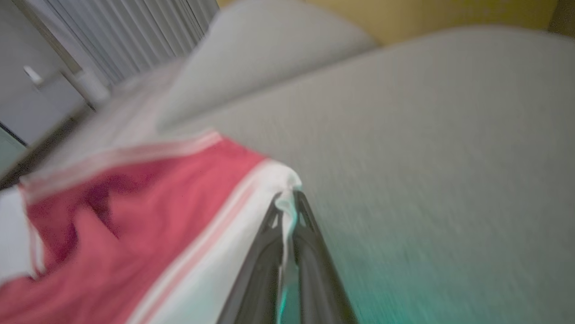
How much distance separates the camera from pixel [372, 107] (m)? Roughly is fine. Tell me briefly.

The z-distance from the camera to pixel [372, 107] is 0.21 metres.

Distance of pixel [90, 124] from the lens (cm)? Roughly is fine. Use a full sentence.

In this image, the depth of pixel [90, 124] is roughly 216 centimetres.

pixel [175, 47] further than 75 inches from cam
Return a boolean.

True

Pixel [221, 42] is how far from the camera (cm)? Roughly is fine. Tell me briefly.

The camera sees pixel [221, 42] at a depth of 76 centimetres.

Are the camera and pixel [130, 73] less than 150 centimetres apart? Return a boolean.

False

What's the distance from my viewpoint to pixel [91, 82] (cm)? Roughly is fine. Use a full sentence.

In this image, the depth of pixel [91, 82] is roughly 259 centimetres.

